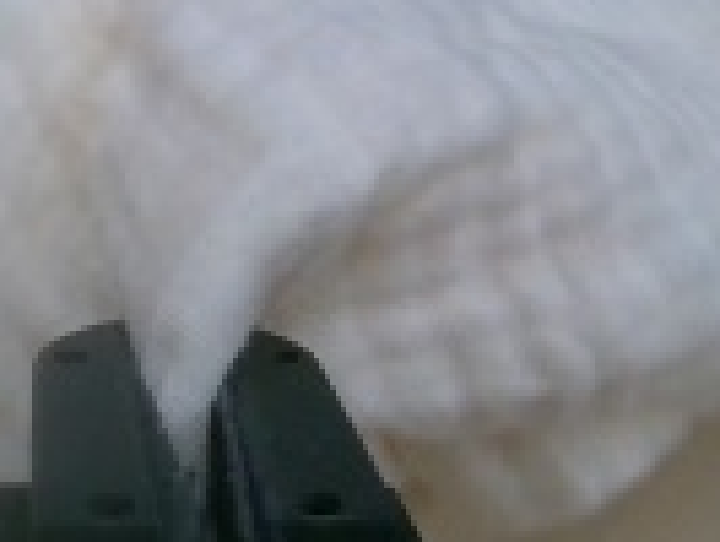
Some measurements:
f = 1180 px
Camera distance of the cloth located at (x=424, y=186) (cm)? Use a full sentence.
The estimated depth of the cloth located at (x=424, y=186) from the camera is 12.2 cm.

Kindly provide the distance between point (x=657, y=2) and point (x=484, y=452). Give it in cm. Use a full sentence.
Point (x=484, y=452) lies at a distance from point (x=657, y=2) of about 7.6 cm.

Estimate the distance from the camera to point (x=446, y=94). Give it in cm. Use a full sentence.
The scene depth at point (x=446, y=94) is 12.6 cm.

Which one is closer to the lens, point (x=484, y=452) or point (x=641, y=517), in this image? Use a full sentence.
Between point (x=484, y=452) and point (x=641, y=517), the one closer to the camera is point (x=484, y=452).

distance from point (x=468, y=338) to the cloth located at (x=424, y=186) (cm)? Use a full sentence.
Between point (x=468, y=338) and the cloth located at (x=424, y=186), the distance is 1.6 cm.

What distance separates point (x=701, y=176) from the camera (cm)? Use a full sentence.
From where the picture was taken, point (x=701, y=176) is about 14.0 cm away.

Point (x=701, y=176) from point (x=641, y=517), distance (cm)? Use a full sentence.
The 3D distance between point (x=701, y=176) and point (x=641, y=517) comes to 4.8 cm.

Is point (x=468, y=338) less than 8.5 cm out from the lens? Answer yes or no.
No.

